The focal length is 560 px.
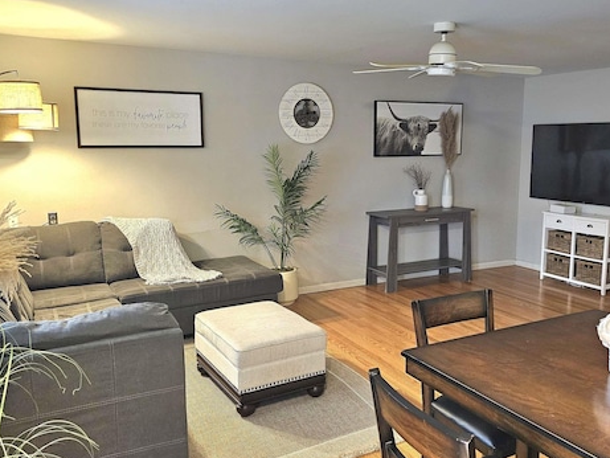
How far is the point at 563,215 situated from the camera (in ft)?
19.0

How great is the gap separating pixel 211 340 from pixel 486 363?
196 centimetres

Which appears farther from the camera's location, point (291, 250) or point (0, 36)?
point (291, 250)

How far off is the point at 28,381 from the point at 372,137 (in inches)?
174

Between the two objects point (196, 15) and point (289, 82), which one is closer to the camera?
point (196, 15)

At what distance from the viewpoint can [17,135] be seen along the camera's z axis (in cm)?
423

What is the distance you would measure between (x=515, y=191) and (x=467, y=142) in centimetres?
97

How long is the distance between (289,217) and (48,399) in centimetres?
345

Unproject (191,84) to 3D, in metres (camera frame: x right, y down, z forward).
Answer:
(-1.00, -1.28, 4.97)

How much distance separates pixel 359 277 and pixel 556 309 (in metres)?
2.00

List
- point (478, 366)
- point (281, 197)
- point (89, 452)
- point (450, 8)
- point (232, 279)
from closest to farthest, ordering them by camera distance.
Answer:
point (478, 366), point (89, 452), point (450, 8), point (232, 279), point (281, 197)

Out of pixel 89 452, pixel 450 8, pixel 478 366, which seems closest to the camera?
pixel 478 366

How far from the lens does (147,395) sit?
227 cm

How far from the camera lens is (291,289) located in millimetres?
5125

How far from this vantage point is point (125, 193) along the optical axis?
16.0 feet

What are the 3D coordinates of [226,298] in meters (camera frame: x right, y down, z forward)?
(-0.61, 0.54, 4.42)

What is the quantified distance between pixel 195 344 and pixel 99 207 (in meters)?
1.58

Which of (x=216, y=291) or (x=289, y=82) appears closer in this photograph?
(x=216, y=291)

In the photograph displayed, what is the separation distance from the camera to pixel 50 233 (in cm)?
429

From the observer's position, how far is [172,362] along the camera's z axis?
2.30 meters

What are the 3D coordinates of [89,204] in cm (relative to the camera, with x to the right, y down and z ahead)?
(-179, -21, 475)

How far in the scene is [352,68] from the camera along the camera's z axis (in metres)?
5.62

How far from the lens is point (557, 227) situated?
587 centimetres
